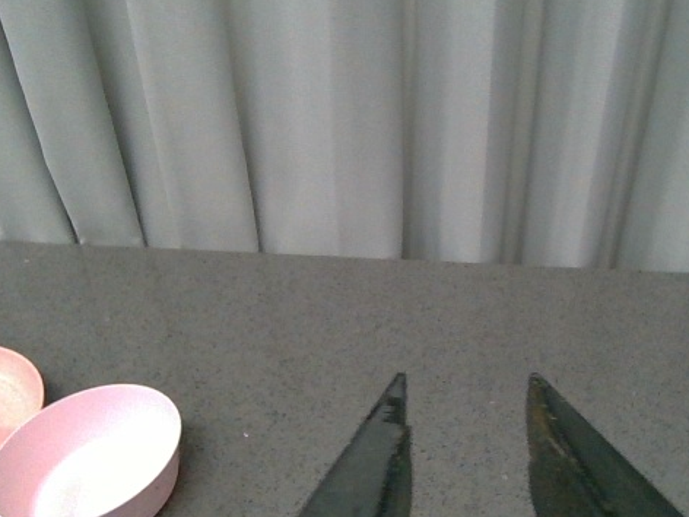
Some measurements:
To be level with the bowl near 86,472, the gripper must still advance 20.9 cm.
Aligning the fingers with the bowl near 86,472, as seen in the wrist camera, takes a vertical move of 27.7 cm down.
The lateral offset of the bowl near 86,472 from the gripper fingertips is 24.2 cm left.
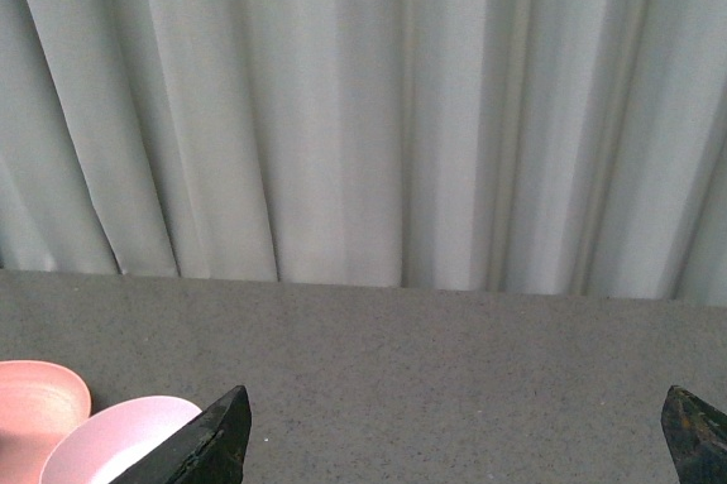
To be level with the plate near 124,431, the gripper must still advance 23.3 cm.
Aligning the fingers with the plate near 124,431, as seen in the wrist camera, takes a vertical move of 25.5 cm down.
The lateral offset of the plate near 124,431 from the gripper fingertips is 25.1 cm left.
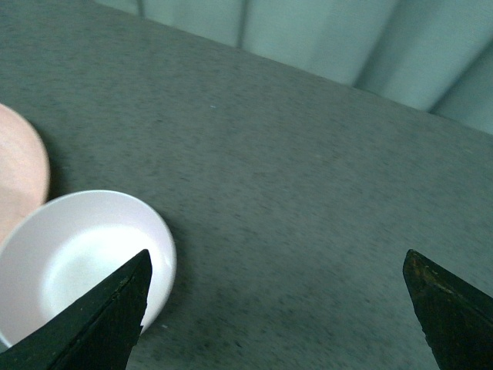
To be level with the plate near 25,165, the gripper must still advance 17.7 cm.
The lateral offset of the plate near 25,165 from the gripper fingertips is 21.3 cm left.
